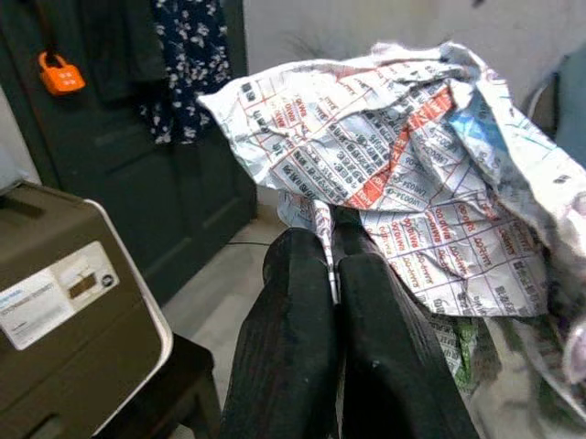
**Question:** Need depth of the dark door at (138,137) from the camera.
**Answer:** 980 mm.

**Question:** Pixel (553,292) and pixel (40,77): which of them is farther from the lens?
**Answer:** Pixel (40,77).

**Question:** Who's closer to the camera, pixel (103,307) or pixel (374,276)?
**Answer:** Pixel (374,276).

**Question:** How far does pixel (451,390) lie from the point of view of this shot?
**Answer:** 58 mm.

**Question:** I'd like the distance from the camera to pixel (314,221).
**Answer:** 92 mm.

**Question:** what depth is pixel (118,47) at
**Answer:** 847 mm.

